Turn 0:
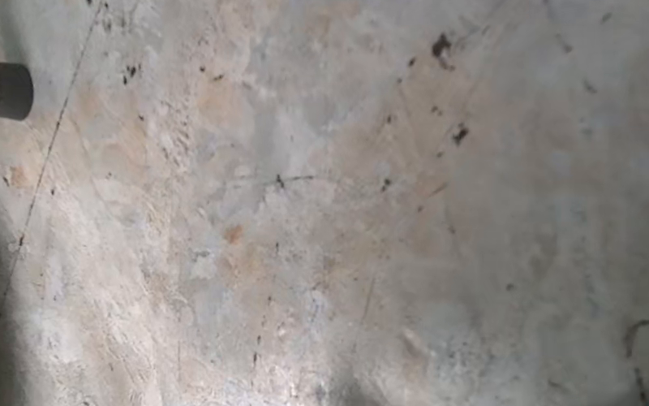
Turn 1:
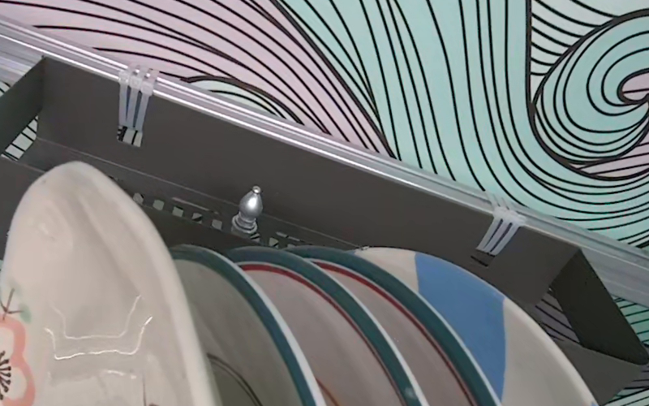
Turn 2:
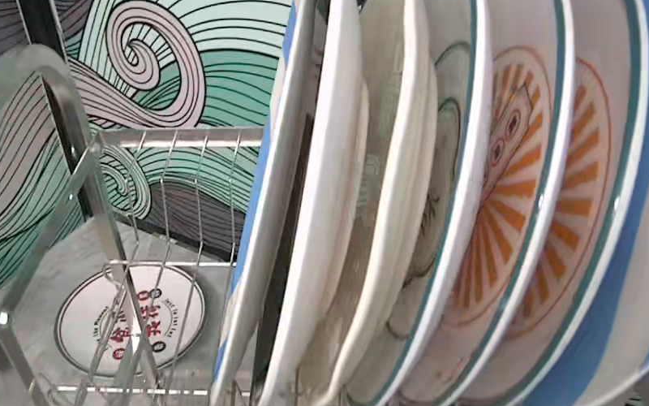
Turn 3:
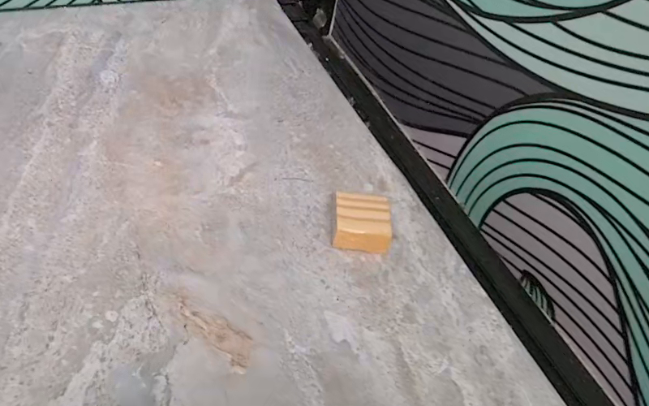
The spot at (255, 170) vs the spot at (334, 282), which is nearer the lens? spot at (334, 282)
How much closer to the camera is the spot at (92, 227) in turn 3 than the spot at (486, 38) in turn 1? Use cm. 12.2
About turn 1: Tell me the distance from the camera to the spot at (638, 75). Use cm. 41.8
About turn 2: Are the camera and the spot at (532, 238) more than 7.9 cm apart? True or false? True.
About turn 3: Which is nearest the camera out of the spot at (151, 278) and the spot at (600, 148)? spot at (151, 278)
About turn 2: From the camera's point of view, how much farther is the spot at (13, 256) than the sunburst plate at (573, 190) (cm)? 60.8
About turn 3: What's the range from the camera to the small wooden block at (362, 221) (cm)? 30.3
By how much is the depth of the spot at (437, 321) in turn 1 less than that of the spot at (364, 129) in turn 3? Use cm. 23.7
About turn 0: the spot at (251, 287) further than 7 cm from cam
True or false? True.
